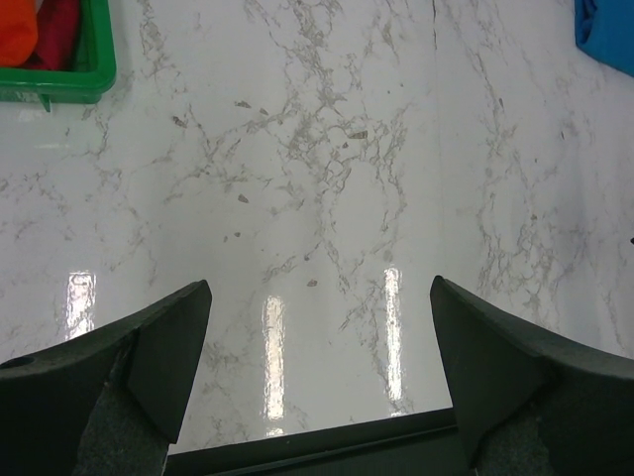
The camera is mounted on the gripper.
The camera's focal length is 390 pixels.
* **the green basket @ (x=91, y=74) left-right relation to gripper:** left
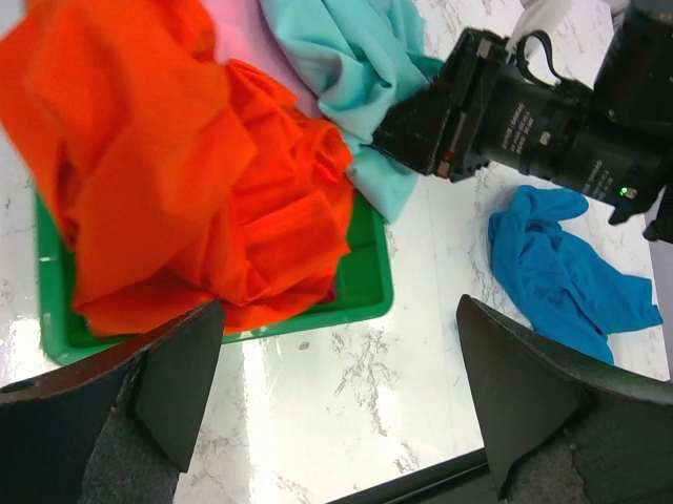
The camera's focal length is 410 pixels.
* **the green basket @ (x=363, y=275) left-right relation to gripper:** right
